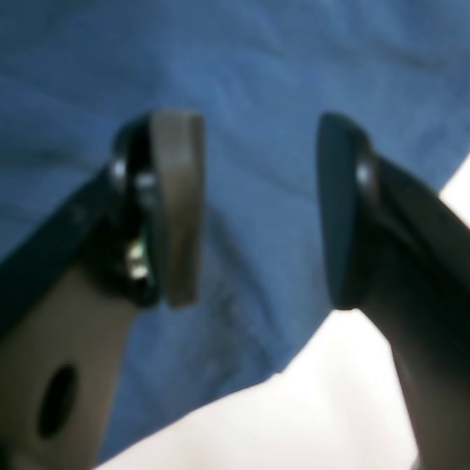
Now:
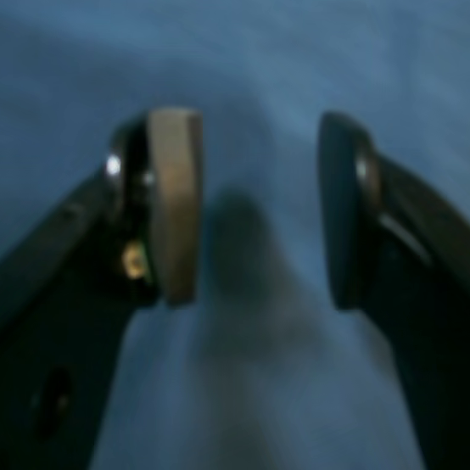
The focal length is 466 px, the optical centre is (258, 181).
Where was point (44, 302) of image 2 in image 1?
on the gripper
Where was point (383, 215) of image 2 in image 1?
on the gripper
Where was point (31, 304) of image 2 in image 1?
on the gripper
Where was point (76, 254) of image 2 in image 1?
on the gripper
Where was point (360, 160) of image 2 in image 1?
on the gripper
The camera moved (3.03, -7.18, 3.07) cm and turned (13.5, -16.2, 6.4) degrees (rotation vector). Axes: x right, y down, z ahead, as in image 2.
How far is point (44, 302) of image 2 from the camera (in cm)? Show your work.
Match in image 1: it moves with the camera, so can't triangulate
Depth by eye ≈ 6.3 cm
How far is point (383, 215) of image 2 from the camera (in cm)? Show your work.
Match in image 1: it moves with the camera, so can't triangulate
Depth by eye ≈ 8.2 cm
